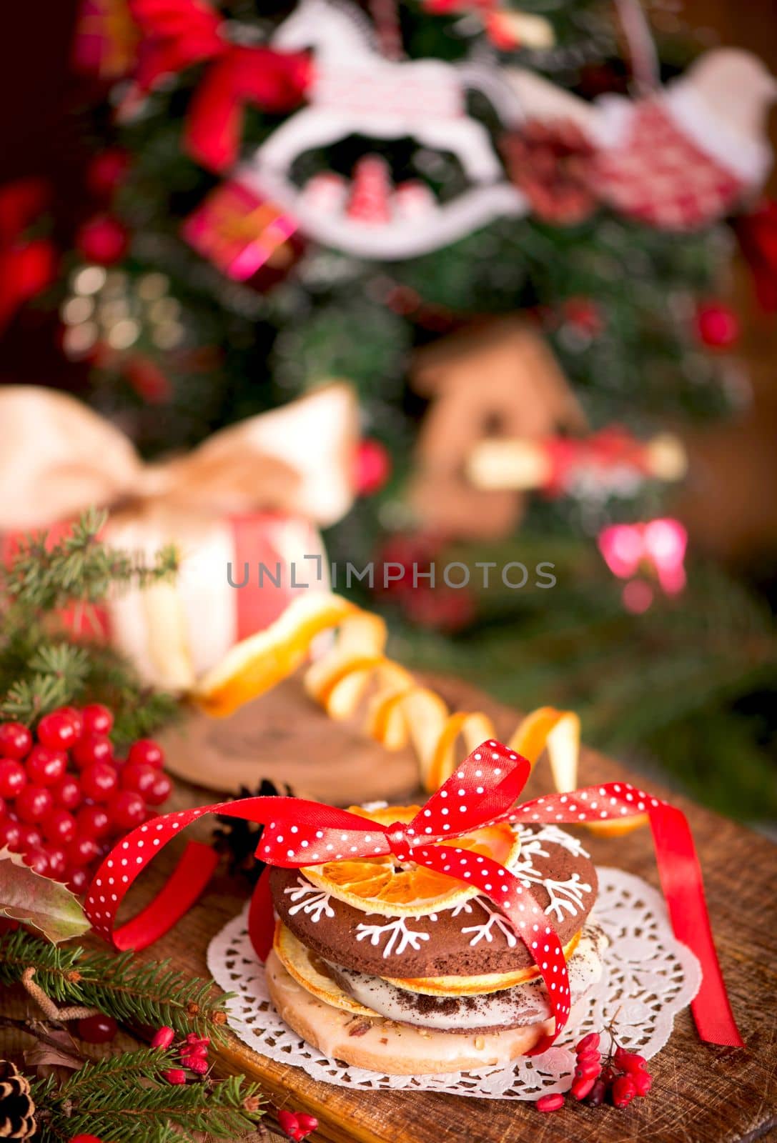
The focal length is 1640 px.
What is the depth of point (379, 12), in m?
0.59
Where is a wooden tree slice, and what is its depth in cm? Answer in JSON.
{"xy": [287, 752], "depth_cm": 51.9}
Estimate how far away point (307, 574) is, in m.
0.59
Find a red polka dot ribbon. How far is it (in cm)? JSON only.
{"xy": [434, 851], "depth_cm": 38.7}
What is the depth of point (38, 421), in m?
0.55
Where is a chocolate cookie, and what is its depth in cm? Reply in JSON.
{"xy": [444, 929], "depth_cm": 37.9}
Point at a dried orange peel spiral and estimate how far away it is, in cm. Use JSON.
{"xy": [382, 695], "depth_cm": 52.9}
